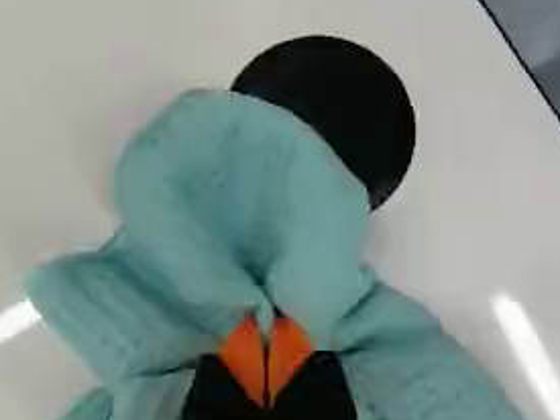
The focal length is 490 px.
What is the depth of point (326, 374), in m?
0.142
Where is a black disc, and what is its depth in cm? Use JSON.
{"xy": [351, 105], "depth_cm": 22.4}
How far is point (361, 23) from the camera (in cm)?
22.9
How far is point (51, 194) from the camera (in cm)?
23.0
